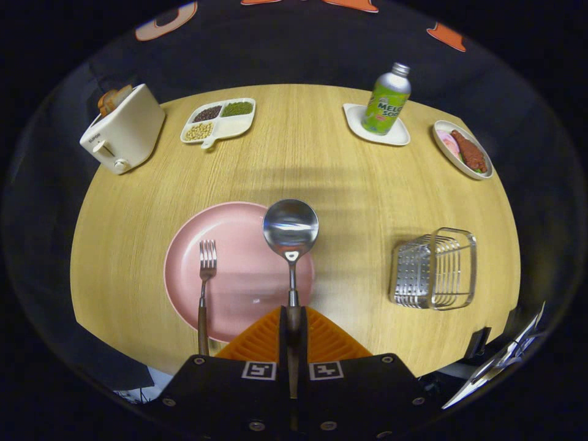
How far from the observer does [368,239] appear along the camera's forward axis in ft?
0.91

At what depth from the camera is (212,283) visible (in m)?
0.24

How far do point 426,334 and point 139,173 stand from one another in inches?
25.09

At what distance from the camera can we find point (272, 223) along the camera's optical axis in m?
0.16

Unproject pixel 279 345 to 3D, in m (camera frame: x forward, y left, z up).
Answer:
(0.086, 0.008, -0.075)

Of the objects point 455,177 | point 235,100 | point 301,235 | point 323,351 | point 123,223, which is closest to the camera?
point 323,351

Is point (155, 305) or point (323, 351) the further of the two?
point (155, 305)

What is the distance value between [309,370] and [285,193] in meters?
0.27

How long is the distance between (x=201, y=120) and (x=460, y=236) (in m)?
0.58

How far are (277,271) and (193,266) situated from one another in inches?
4.66

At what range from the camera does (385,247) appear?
0.27m

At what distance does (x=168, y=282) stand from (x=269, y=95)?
1.622 ft

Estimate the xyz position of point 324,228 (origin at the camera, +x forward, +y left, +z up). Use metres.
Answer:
(0.283, -0.043, -0.012)

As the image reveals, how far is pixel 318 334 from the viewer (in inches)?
3.87

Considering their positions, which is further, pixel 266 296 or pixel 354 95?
pixel 354 95

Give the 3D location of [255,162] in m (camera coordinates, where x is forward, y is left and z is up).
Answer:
(0.325, 0.066, 0.115)

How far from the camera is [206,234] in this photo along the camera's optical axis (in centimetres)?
26.6

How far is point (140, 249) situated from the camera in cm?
26.5

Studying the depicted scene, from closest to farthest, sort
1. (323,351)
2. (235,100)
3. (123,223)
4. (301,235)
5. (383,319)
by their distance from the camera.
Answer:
1. (323,351)
2. (301,235)
3. (383,319)
4. (123,223)
5. (235,100)

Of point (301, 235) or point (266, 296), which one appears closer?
point (301, 235)

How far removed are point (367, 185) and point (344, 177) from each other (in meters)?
0.04

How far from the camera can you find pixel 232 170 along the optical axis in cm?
31.9

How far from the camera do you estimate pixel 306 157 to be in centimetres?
32.8
